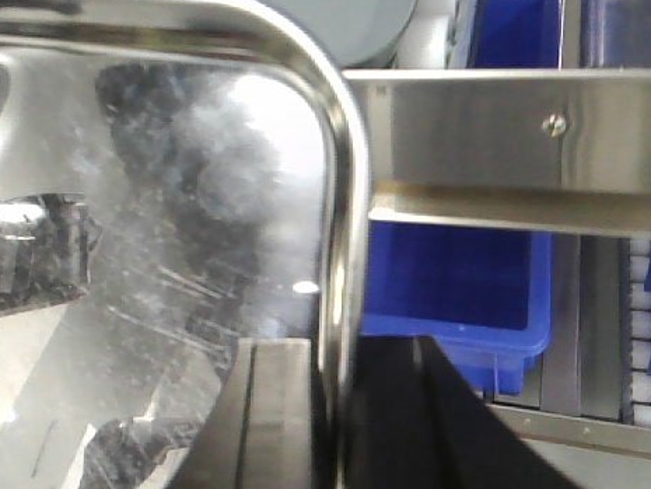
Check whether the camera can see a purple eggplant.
No.
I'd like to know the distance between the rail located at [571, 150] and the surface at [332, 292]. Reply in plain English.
The straight-line distance between the rail located at [571, 150] and the surface at [332, 292] is 18.6 cm.
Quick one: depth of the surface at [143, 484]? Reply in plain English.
Seen from the camera, the surface at [143, 484] lies at a depth of 16.4 cm.
